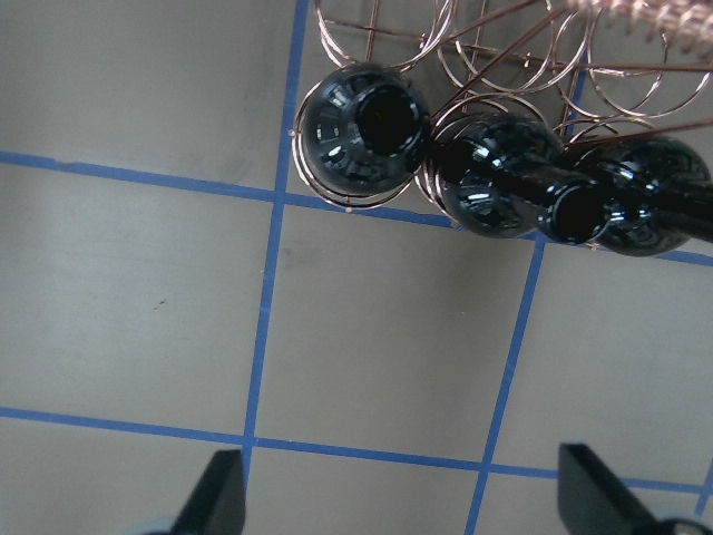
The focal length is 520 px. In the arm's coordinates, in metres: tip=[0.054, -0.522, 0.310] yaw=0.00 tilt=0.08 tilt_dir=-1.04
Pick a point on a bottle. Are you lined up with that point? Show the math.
Bottle: pixel (501, 184)
Spot straight below the gripper: (358, 271)
Offset right in the image ≈ 0.067 m
Offset up in the image ≈ 0.078 m
Image right, in the arm's axes = (cos(yaw), sin(yaw)) = (cos(0.00), sin(0.00)) = (1.000, 0.000)
Image up, in the arm's axes = (-sin(yaw), cos(yaw)) = (0.000, 1.000)
Move = offset right × image right + offset up × image up = 0.067 × (1.000, 0.000) + 0.078 × (0.000, 1.000) = (0.067, 0.078) m
Target = tip + move = (0.054, -0.522) + (0.067, 0.078) = (0.121, -0.444) m
Distance to move = √(0.067² + 0.078²) = 0.103 m
Lined up (within 0.02 m)? 0.103 ≥ 0.02, so no
